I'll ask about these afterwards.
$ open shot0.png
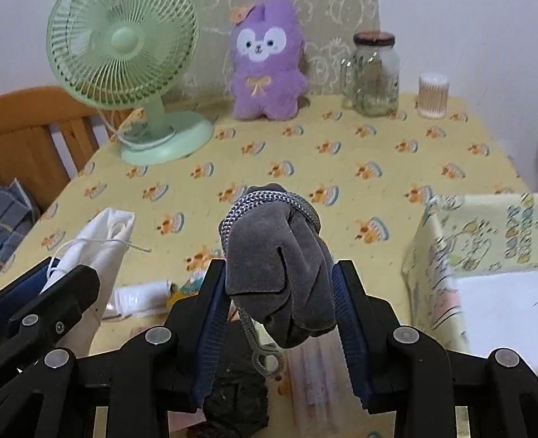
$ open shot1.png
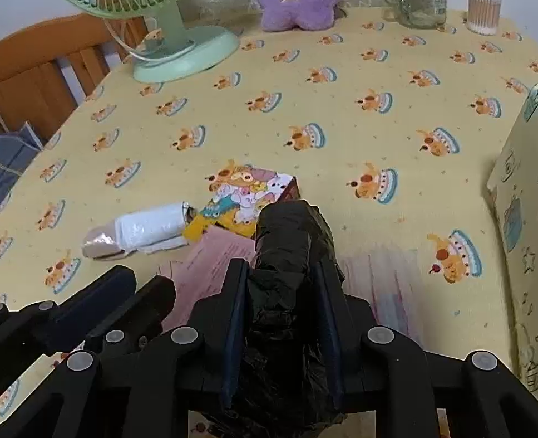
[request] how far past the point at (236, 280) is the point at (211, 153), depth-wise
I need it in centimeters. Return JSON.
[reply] {"result_cm": 20.1}
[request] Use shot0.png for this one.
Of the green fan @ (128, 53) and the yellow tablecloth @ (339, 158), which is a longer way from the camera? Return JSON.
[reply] {"result": "yellow tablecloth"}
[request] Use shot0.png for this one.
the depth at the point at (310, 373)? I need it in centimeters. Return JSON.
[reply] {"result_cm": 23.5}
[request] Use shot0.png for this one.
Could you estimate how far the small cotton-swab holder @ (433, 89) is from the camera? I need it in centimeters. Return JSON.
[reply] {"result_cm": 50.4}
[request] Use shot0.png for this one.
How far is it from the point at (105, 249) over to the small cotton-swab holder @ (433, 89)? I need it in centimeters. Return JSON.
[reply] {"result_cm": 55.2}
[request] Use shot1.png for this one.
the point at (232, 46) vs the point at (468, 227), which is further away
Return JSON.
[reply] {"result": "point at (232, 46)"}
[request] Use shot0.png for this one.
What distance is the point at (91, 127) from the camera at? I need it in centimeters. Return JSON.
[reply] {"result_cm": 77.1}
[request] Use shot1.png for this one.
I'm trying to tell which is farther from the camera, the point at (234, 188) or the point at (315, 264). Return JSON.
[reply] {"result": "point at (234, 188)"}
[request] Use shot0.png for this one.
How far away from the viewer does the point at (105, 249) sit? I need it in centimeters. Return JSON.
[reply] {"result_cm": 16.0}
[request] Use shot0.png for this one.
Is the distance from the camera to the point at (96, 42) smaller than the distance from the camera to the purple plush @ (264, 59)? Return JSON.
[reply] {"result": true}
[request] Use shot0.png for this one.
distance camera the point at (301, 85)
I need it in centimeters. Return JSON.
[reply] {"result_cm": 56.8}
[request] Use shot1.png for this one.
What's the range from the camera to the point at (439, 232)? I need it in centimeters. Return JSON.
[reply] {"result_cm": 20.9}
